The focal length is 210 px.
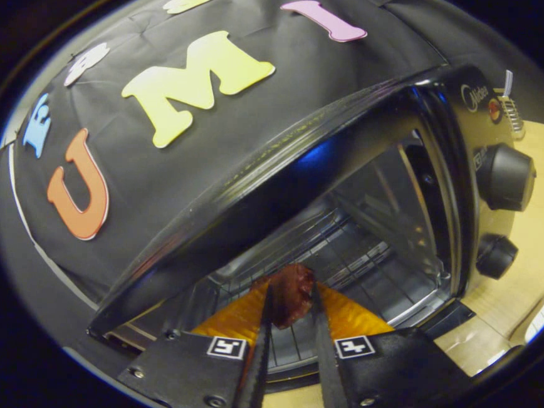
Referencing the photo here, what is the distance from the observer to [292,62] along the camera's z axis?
0.375m

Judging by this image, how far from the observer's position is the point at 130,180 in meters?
0.408

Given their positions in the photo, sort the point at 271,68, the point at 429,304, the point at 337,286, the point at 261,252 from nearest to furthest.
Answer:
1. the point at 429,304
2. the point at 337,286
3. the point at 261,252
4. the point at 271,68

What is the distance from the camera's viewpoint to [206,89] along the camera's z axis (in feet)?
1.261

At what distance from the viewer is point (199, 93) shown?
38.5 cm

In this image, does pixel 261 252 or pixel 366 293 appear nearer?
pixel 366 293

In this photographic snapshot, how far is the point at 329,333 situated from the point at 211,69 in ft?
1.836

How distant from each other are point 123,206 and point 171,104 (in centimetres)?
31.1

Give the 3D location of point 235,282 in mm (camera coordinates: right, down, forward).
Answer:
(-63, 147, 304)

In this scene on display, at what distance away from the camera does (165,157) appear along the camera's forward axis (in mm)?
412

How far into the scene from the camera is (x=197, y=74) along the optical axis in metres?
0.370

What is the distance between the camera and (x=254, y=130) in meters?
0.417

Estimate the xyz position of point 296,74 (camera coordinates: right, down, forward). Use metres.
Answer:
(0.049, -0.352, 0.385)

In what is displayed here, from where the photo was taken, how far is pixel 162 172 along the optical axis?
418 mm

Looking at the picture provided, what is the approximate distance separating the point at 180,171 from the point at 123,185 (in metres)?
0.174

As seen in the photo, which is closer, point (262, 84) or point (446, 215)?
point (446, 215)

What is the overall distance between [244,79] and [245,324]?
0.502 meters

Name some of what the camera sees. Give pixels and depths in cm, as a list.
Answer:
- food (291, 294): 11.5 cm
